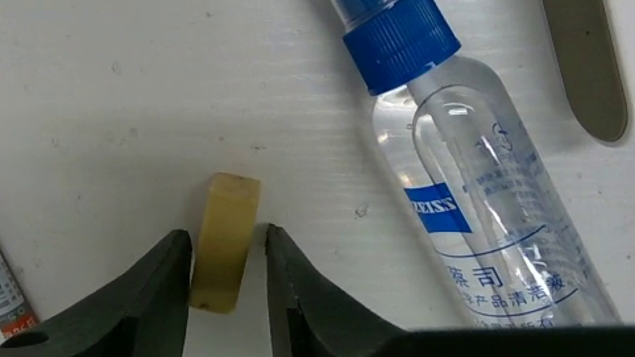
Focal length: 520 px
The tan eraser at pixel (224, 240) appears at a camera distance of 5.1 inches.
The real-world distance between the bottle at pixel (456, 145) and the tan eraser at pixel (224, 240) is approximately 2.3 inches.
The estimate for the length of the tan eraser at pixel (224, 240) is 1.4 inches.
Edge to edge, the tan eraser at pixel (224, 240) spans 0.5 inches.
